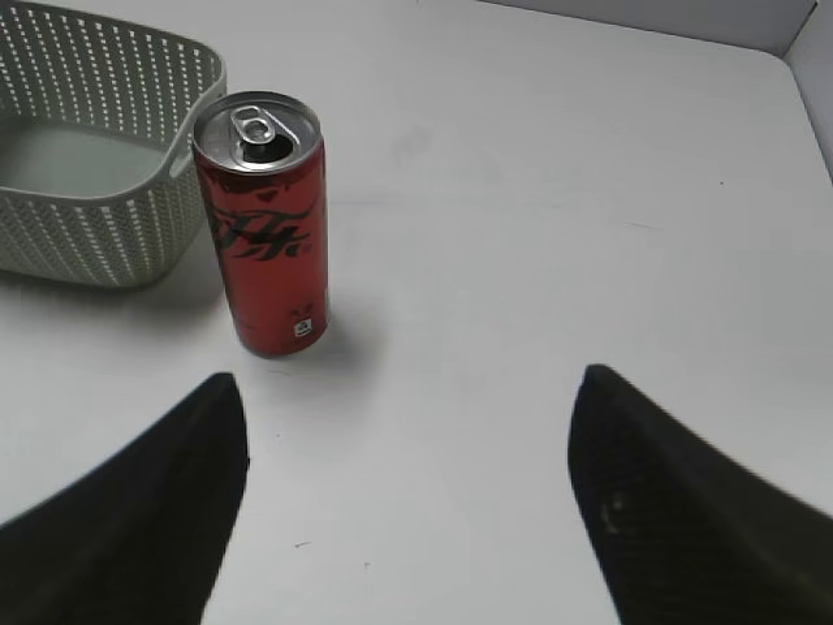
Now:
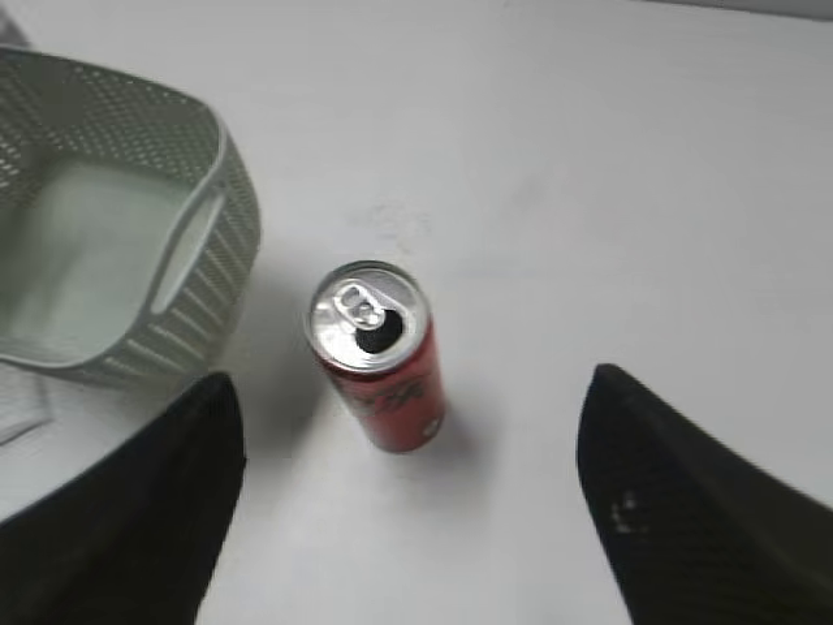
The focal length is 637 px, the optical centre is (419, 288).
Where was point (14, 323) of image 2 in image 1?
out of view
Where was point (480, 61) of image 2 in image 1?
[366, 47]
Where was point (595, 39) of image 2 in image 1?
[468, 40]
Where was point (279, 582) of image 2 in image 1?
hidden
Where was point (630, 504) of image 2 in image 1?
on the gripper
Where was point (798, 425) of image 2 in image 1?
[661, 325]
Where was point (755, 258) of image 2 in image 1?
[614, 200]
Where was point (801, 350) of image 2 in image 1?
[658, 269]
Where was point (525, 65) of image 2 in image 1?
[406, 53]
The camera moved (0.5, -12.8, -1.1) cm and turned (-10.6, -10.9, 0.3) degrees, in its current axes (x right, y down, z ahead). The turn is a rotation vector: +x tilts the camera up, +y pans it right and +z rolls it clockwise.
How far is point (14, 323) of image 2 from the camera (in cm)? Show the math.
Match in image 1: out of view, so can't triangulate
Depth ~ 37.7 cm
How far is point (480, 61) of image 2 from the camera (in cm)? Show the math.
Match in image 1: (366, 47)
Lens distortion: small
With the camera's turn undone = (366, 47) rotated by (10.6, 10.9, -0.3) degrees = (487, -101)
Shift in y = -101 - 61 = -162 px
Pixels from centre = -101 - 288 = -389 px
Depth = (focal length * move down - pixels from centre * move ahead) / shift = (637 * (-12.8) - (-389) * (-1.1)) / (-162) = (-8153.6 - 427.9) / (-162) = -8581.5 / (-162) = 53.0 cm
